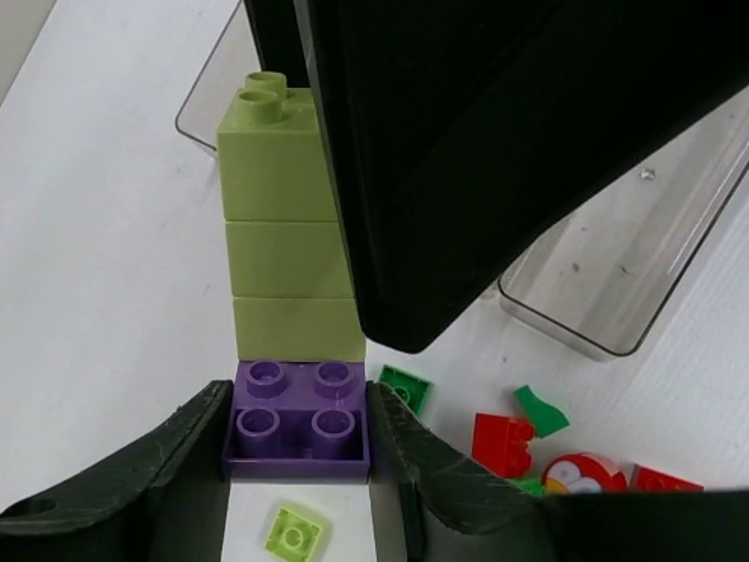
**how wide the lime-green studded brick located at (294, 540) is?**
1.3 inches

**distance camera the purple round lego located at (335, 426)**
5.1 inches

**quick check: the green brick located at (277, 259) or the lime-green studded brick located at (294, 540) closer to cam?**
the green brick

